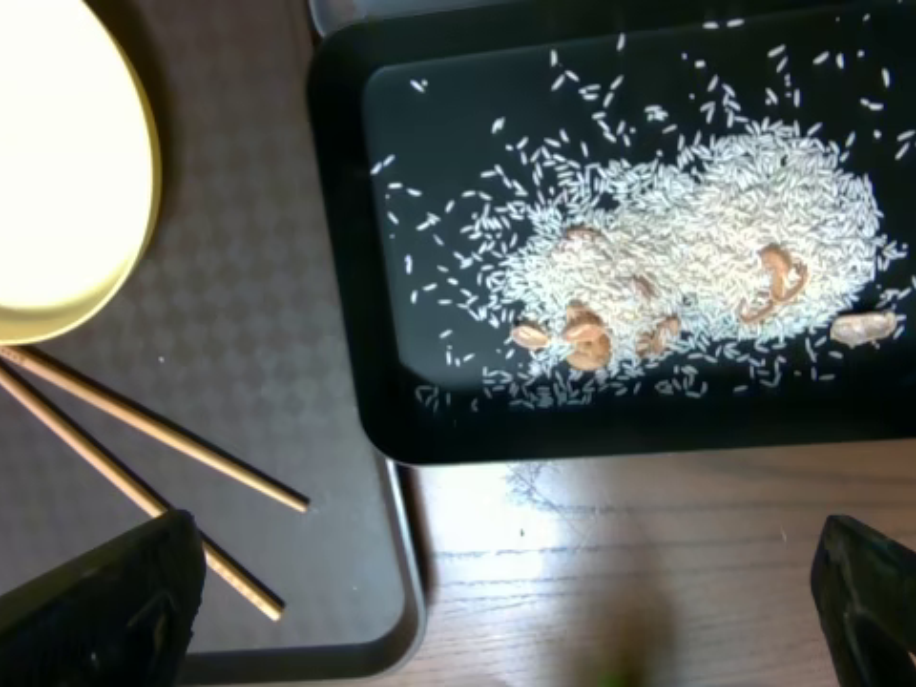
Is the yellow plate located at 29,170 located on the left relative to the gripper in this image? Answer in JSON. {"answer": true}
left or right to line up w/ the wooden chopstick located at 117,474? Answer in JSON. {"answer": "left"}
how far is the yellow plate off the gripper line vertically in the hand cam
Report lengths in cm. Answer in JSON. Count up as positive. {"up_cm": 2.2}
